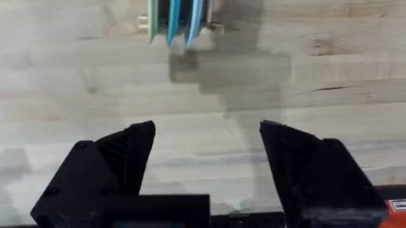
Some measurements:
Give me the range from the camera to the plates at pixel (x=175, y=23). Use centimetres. Around 25.4 centimeters
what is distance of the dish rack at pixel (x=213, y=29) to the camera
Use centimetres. Around 34.4 centimeters
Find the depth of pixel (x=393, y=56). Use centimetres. Around 38.4 centimeters
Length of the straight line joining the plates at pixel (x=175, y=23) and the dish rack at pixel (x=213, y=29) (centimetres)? Around 10.4 centimeters
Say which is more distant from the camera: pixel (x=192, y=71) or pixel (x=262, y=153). Pixel (x=262, y=153)
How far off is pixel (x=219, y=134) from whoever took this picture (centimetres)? Around 42.9 centimeters
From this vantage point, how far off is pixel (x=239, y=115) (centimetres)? Around 41.5 centimeters
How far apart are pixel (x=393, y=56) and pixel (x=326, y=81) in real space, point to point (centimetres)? Around 11.3 centimeters
